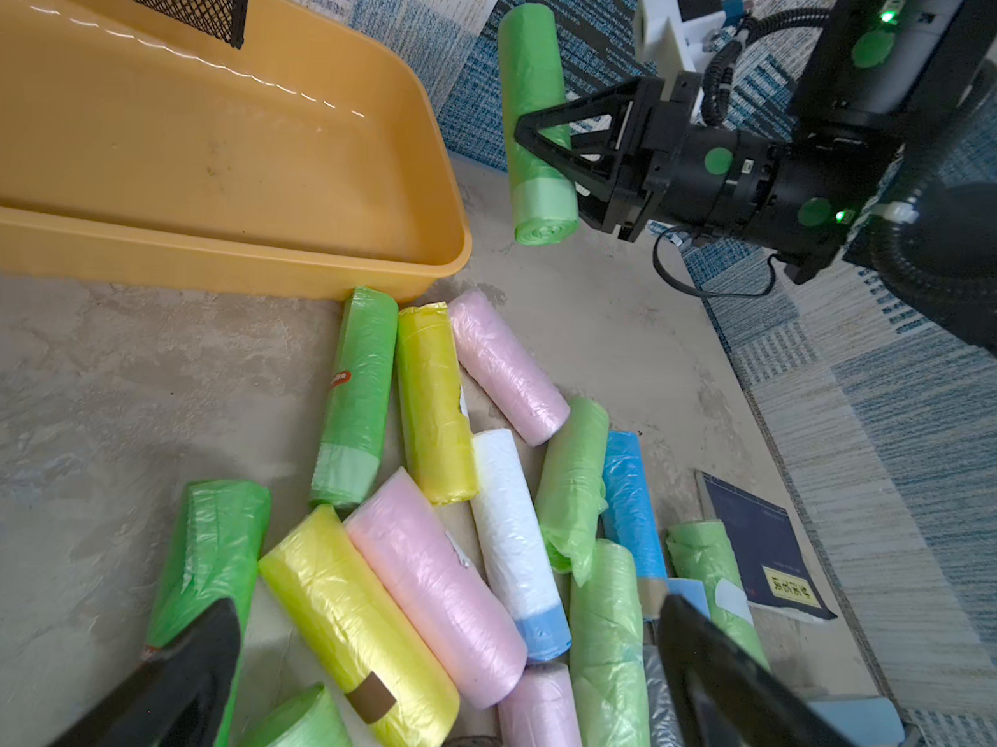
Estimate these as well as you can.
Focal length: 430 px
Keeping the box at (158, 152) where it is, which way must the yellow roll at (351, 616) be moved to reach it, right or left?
Left

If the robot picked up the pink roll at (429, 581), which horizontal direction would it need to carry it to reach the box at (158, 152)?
Left

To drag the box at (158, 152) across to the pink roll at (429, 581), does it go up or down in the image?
Down

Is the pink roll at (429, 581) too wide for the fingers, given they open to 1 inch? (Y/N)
Y

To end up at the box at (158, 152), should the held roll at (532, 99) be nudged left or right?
Left

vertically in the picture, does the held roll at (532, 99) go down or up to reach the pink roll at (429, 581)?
Down

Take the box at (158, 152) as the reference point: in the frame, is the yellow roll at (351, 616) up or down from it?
Down

